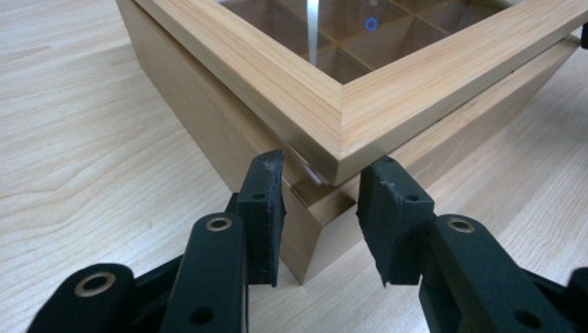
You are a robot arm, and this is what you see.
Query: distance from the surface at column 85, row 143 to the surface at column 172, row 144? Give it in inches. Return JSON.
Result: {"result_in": 2.3}
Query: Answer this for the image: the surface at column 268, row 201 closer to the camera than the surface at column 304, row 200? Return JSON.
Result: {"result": true}
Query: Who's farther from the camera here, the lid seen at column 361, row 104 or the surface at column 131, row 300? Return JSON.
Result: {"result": "lid seen at column 361, row 104"}
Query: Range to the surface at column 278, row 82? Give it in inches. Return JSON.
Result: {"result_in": 3.7}
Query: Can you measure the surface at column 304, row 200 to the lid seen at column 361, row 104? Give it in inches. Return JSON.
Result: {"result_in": 1.5}
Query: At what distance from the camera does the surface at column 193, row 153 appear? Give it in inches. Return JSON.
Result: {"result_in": 8.2}
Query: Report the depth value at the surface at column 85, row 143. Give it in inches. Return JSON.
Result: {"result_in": 8.2}
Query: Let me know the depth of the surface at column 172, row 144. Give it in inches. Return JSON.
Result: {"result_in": 8.3}
